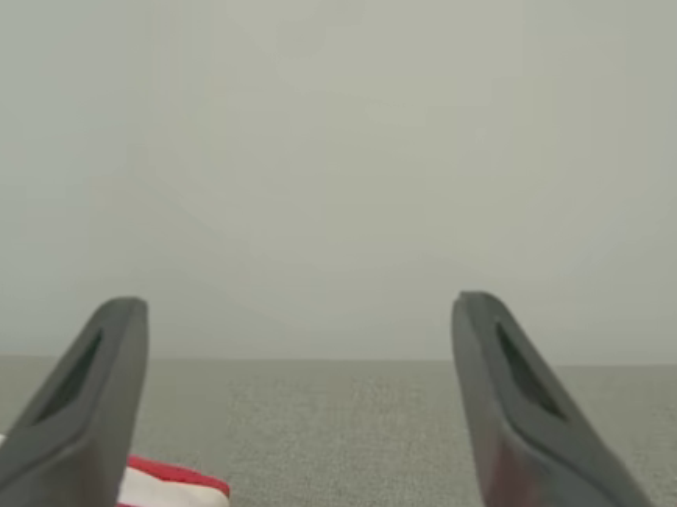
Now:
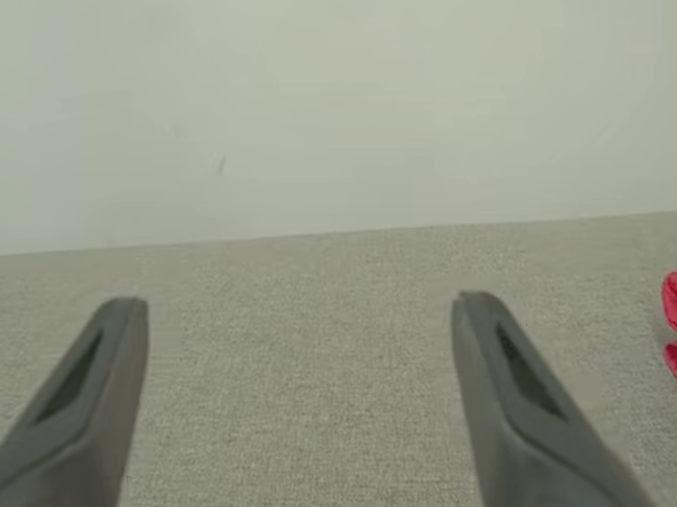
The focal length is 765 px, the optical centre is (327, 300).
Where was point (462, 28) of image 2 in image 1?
[494, 153]
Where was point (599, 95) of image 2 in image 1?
[633, 228]
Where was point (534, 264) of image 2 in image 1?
hidden
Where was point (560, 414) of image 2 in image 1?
on the gripper
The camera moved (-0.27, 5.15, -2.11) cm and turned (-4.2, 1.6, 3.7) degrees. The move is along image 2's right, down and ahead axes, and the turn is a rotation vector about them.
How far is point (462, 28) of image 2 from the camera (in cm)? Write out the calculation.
Same point in image 1: (494, 153)
Lens distortion: small
With the camera's turn undone = (494, 153) rotated by (4.2, -1.6, -3.7) degrees = (463, 85)
Parallax in y = 85 - 28 = 57 px
Pixels from centre = 85 - 300 = -215 px
Depth = (focal length * move down - pixels from centre * move ahead) / parallax = (765 * 5.15 - (-215) * (-2.11)) / 57 = (3939.75 - 453.65) / 57 = 3486.1 / 57 = 61.2 cm
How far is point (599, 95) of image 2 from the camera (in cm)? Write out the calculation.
Same point in image 1: (633, 228)
Lens distortion: small
With the camera's turn undone = (633, 228) rotated by (4.2, -1.6, -3.7) degrees = (604, 153)
Parallax in y = 153 - 95 = 58 px
Pixels from centre = 153 - 300 = -147 px
Depth = (focal length * move down - pixels from centre * move ahead) / parallax = (765 * 5.15 - (-147) * (-2.11)) / 58 = (3939.75 - 310.17) / 58 = 3629.58 / 58 = 62.6 cm
